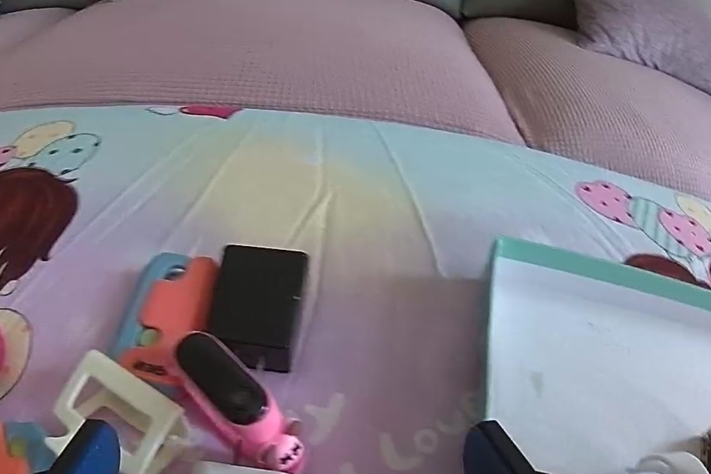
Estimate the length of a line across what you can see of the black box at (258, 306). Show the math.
True span ≈ 3.9 cm
Endpoints: (212, 299), (300, 314)
Span in pixels = √((300 - 212)² + (314 - 299)²) = 89 px
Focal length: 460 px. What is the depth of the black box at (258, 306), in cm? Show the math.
Distance from the camera = focal length · true span / span in pixels = 460 · 3.9 / 89 = 20.2 cm
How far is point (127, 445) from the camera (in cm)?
16.4
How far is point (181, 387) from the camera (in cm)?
18.9
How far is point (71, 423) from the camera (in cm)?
16.6
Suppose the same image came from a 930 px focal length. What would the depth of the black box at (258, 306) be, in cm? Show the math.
Distance from the camera = focal length · true span / span in pixels = 930 · 3.9 / 89 = 40.8 cm
